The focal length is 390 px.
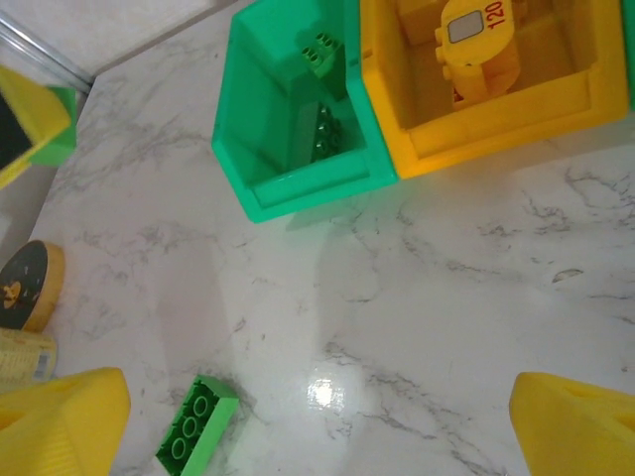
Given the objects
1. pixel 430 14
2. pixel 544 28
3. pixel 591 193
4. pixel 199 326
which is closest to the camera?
pixel 591 193

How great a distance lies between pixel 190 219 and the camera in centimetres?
39.4

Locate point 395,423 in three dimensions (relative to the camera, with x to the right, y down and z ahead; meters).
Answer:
(0.045, 0.105, 0.223)

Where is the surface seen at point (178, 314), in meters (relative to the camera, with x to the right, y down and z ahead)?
(-0.126, 0.067, 0.353)

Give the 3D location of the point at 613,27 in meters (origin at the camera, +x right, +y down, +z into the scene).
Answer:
(0.137, -0.099, 0.179)

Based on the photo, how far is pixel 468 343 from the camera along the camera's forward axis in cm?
21.9

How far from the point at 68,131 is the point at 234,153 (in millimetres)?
126

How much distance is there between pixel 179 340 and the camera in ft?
1.11

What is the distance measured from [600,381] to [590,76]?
0.480 ft

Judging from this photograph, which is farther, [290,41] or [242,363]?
[290,41]

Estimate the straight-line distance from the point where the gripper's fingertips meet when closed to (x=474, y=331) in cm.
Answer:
15.4

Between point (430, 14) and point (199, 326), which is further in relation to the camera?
point (199, 326)

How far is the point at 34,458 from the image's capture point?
0.07 metres

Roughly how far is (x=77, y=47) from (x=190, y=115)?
1.211ft

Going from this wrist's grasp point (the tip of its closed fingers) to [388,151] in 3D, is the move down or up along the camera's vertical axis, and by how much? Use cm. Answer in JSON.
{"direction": "up", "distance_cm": 9.2}

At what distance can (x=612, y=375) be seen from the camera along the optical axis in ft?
0.59

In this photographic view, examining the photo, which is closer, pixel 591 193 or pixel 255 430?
pixel 591 193

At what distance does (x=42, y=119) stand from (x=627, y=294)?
0.28 m

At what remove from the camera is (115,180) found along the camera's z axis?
51.2cm

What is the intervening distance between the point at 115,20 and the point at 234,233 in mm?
480

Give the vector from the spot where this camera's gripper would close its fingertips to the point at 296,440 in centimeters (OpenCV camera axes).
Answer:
(-1.4, 9.3, 15.7)

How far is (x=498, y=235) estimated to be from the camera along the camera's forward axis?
0.759 feet

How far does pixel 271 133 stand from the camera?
340 mm

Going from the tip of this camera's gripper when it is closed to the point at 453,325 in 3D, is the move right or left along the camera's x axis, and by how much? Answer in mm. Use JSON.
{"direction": "right", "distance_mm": 79}

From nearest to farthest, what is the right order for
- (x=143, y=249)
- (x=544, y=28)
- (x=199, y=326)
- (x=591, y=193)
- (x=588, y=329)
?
(x=588, y=329) → (x=591, y=193) → (x=544, y=28) → (x=199, y=326) → (x=143, y=249)

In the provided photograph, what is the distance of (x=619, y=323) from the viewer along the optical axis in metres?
0.19
